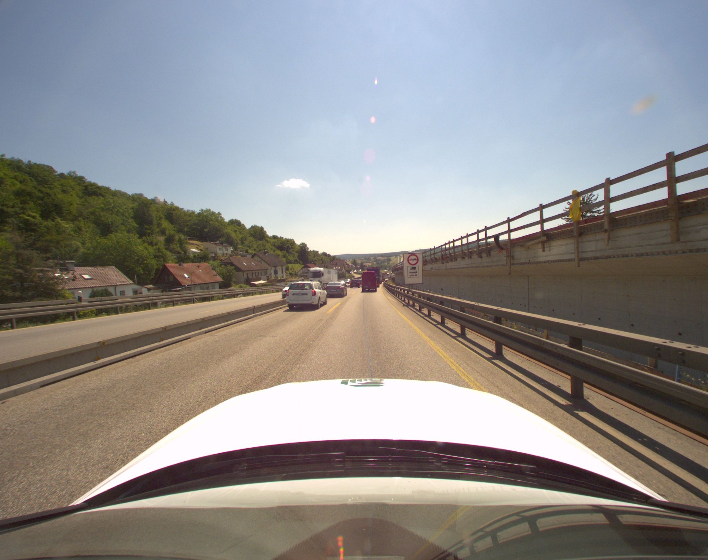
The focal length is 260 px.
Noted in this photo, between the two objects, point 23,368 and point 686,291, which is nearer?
point 23,368

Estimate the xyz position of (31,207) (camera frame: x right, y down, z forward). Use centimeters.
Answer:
(-7339, -1572, 5927)

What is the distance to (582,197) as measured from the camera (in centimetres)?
864

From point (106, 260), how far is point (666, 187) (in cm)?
7475

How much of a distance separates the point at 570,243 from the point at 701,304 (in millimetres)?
3489

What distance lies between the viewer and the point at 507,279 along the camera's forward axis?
50.0ft

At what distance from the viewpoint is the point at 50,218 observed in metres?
64.0

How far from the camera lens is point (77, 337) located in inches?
309

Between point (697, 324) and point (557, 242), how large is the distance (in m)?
4.21

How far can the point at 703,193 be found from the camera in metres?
5.56

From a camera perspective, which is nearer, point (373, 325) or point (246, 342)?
point (246, 342)

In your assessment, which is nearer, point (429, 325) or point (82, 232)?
point (429, 325)

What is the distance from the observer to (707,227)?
560 centimetres

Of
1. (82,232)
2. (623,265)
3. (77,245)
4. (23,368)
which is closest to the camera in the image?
(23,368)

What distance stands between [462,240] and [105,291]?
43529 millimetres

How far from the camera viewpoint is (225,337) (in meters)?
7.49

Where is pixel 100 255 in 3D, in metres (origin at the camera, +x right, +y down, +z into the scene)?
(-49.61, -4.27, 50.79)

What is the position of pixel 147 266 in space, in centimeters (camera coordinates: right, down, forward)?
(-4395, -247, 5495)

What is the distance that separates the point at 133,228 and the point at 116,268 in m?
36.3

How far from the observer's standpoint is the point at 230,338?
7255 millimetres

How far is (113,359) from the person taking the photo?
5.05 metres

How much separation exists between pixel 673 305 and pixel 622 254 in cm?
179

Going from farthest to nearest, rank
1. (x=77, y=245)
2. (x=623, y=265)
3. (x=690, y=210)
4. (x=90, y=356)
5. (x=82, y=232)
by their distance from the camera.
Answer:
(x=82, y=232) > (x=77, y=245) > (x=623, y=265) > (x=690, y=210) > (x=90, y=356)
